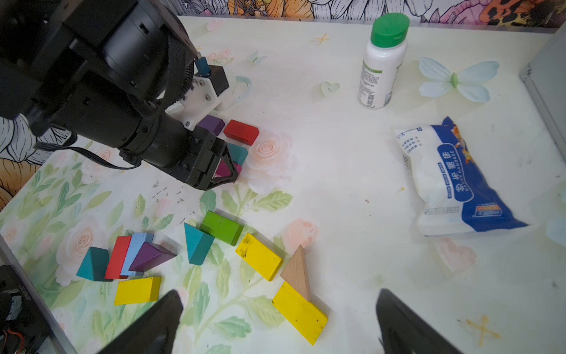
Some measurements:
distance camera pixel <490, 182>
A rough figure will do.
approx. 239 mm
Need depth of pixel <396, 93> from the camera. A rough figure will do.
approx. 319 mm
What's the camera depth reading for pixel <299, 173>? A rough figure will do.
approx. 305 mm
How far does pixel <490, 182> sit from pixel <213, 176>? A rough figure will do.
approx. 344 mm
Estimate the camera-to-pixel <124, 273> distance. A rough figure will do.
approx. 295 mm
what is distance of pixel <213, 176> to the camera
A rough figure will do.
approx. 265 mm
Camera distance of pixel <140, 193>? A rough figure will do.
approx. 367 mm
